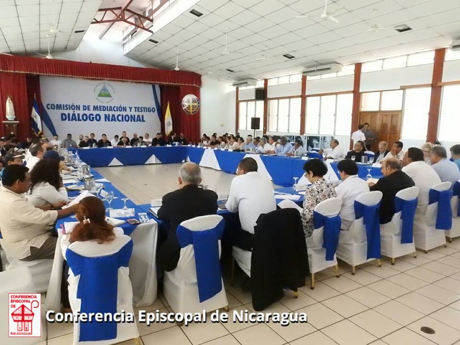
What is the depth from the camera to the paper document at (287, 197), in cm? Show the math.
Edge pixels: (274, 196), (300, 197)
Actual span across the line of sight ~ 26.9 cm
Apparent span = sqrt((300 - 274)**2 + (197 - 196)**2) = 26 px
Focal length ~ 330 px
Distance from the camera = focal length * actual span / apparent span = 330 * 26.9 / 26 = 341.4 cm
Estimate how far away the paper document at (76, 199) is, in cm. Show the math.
Edge pixels: (62, 208), (93, 194)
Actual span across the line of sight ~ 31.4 cm
Apparent span = sqrt((93 - 62)**2 + (208 - 194)**2) = 34 px
Distance from the camera = focal length * actual span / apparent span = 330 * 31.4 / 34 = 304.8 cm
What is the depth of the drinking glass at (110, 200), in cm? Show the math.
Edge pixels: (110, 190), (108, 210)
Actual span across the line of sight ~ 18.5 cm
Apparent span = sqrt((110 - 108)**2 + (210 - 190)**2) = 20 px
Distance from the camera = focal length * actual span / apparent span = 330 * 18.5 / 20 = 305.2 cm
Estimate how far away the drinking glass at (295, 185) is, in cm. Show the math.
Edge pixels: (295, 177), (295, 191)
Actual span across the line of sight ~ 16.8 cm
Apparent span = 191 - 177 = 14 px
Distance from the camera = focal length * actual span / apparent span = 330 * 16.8 / 14 = 396.0 cm
